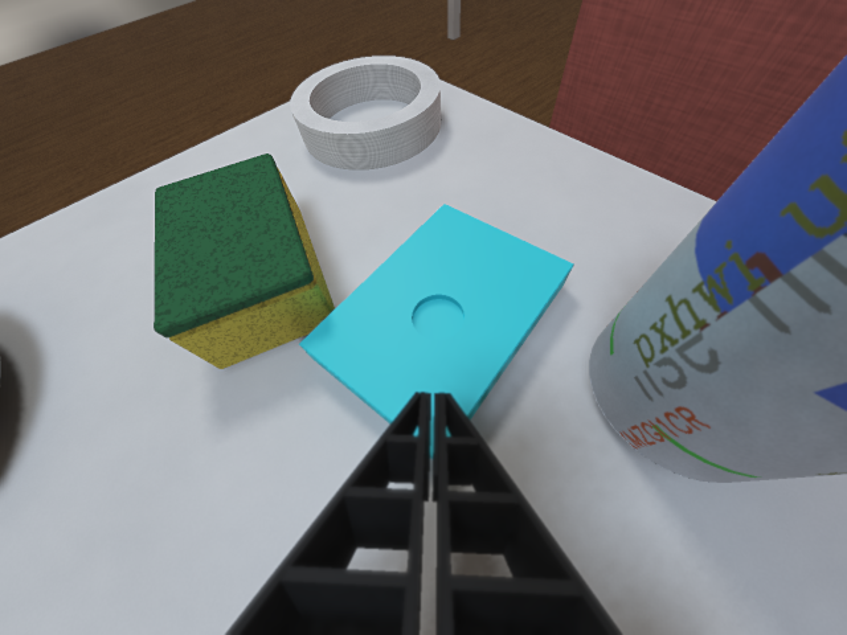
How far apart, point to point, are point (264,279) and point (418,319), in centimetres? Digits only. 6.2
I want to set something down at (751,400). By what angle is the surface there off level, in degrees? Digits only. 90
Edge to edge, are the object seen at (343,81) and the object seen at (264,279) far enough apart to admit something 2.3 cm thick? Yes.
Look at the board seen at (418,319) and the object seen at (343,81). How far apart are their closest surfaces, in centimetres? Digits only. 6.7
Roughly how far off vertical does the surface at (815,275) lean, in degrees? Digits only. 0
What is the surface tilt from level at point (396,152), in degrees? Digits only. 90
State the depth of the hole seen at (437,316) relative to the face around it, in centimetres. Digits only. 0.4
